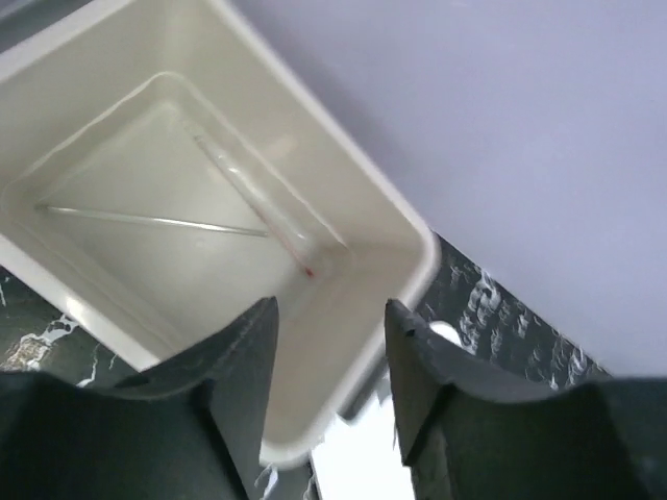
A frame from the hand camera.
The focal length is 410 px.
What's the distance to the spot at pixel column 444, row 116 from the camera position? -> 13.9 inches
Can you tell how far the spot at pixel column 181, row 190 is from the camera? -> 15.4 inches
depth of the spot at pixel column 542, row 293 -> 21.2 inches
Estimate depth: the spot at pixel column 627, row 317. -> 19.4 inches
Looking at this photo, what's the depth of the spot at pixel column 280, row 115? -> 12.7 inches
